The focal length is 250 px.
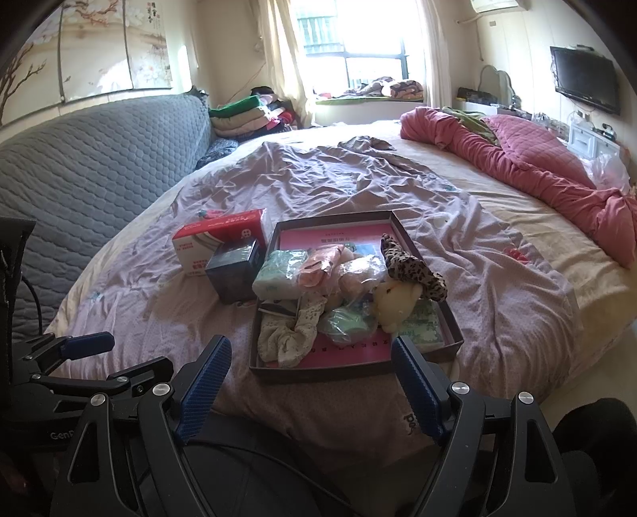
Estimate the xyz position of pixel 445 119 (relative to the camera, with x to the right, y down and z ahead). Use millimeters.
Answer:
(570, -633, 876)

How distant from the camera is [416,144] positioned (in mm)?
1043

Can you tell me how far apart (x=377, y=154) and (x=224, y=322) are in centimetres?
73.9

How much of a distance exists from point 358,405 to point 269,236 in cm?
29.7

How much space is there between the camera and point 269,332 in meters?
0.259

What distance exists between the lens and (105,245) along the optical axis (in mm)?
599

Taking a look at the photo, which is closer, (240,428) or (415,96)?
(240,428)

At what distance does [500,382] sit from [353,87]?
3.782m

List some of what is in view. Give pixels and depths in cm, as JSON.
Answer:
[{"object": "plush toy", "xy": [396, 304], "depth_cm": 23.8}, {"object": "tray", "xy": [318, 372], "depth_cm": 22.1}, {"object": "wrapped pack", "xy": [280, 275], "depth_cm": 26.9}]

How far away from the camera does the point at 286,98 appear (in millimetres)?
2310

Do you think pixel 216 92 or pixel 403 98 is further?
pixel 403 98

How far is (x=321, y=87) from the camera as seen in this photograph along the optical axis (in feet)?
9.619

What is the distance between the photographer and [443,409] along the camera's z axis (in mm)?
64

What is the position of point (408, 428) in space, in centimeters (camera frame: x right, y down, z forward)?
(10.1, 18.5, 21.2)

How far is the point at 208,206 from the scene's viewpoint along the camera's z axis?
0.669m

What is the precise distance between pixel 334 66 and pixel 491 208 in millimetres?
3495

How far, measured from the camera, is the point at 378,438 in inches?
8.49
